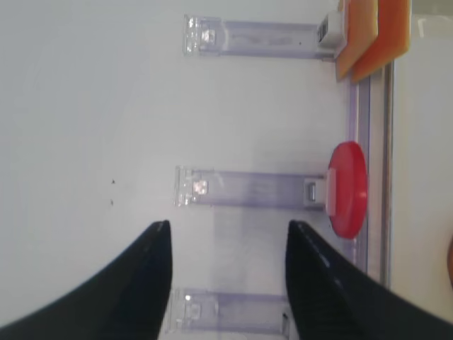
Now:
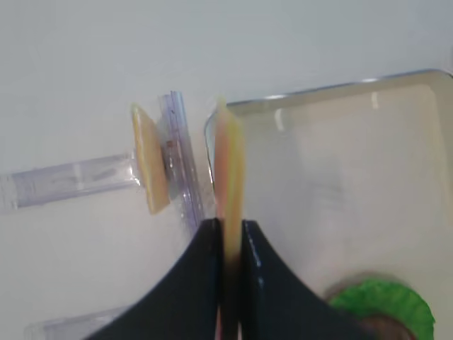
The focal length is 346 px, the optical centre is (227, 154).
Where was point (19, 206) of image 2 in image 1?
[197, 52]
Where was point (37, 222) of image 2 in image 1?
[210, 70]
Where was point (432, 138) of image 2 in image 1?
out of view
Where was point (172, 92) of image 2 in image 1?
out of view
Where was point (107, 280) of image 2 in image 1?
[260, 140]
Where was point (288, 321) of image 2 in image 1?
on the gripper
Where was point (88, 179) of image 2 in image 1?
[264, 42]
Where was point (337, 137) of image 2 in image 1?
out of view
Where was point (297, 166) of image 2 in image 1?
out of view
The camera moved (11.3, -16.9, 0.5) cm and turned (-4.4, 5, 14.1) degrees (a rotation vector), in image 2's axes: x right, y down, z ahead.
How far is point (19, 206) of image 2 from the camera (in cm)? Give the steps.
Same point in image 1: (197, 52)
Lens distortion: small
Without the rotation = (197, 52) rotated by (4.4, -5, -14.1) degrees = (137, 36)
Parallax in y = 36 - 206 = -170 px
Pixels from centre = 36 - 154 = -118 px
Depth = (focal length * move down - pixels from centre * move ahead) / parallax = (346 * (-16.9) - (-118) * 0.5) / (-170) = (-5847.4 - (-59)) / (-170) = -5788.4 / (-170) = 34.0 cm
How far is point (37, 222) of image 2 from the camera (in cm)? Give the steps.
Same point in image 1: (210, 70)
Lens distortion: small
Without the rotation = (210, 70) rotated by (4.4, -5, -14.1) degrees = (155, 51)
Parallax in y = 51 - 222 = -171 px
Pixels from centre = 51 - 154 = -103 px
Depth = (focal length * move down - pixels from centre * move ahead) / parallax = (346 * (-16.9) - (-103) * 0.5) / (-171) = (-5847.4 - (-51.5)) / (-171) = -5795.9 / (-171) = 33.9 cm
